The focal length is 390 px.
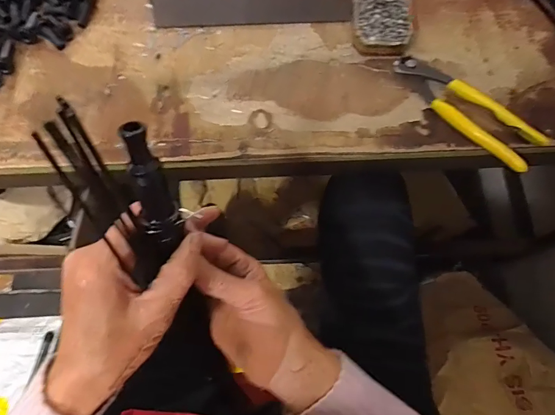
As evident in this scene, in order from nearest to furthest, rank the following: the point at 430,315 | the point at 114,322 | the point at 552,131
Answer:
the point at 114,322, the point at 552,131, the point at 430,315

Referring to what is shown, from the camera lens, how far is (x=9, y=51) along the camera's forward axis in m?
0.43

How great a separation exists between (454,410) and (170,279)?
26.96 inches

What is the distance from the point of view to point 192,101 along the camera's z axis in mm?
411

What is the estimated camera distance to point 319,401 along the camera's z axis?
292 millimetres

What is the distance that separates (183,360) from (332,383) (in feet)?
0.68

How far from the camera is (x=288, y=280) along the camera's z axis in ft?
3.56

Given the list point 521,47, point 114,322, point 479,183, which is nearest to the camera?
point 114,322

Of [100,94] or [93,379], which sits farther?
[100,94]

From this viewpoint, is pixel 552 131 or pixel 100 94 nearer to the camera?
pixel 552 131

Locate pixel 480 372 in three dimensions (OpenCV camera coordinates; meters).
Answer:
(0.370, 0.302, 0.693)

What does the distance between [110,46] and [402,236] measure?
387mm

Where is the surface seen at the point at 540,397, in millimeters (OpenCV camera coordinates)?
(443, 321, 636)

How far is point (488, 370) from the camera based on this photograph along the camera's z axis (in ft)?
2.25

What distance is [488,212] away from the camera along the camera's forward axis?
97.9cm

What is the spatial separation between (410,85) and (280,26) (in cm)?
16.0

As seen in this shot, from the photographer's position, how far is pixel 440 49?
1.372 ft

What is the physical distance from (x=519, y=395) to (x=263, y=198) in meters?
0.74

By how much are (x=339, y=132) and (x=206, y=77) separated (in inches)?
6.13

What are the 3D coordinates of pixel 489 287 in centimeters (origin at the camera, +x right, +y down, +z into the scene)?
(53.5, 20.1, 95.9)

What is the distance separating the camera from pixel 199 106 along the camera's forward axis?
0.41 metres

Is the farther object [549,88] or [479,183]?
[479,183]

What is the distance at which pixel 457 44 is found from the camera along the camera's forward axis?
1.379 ft
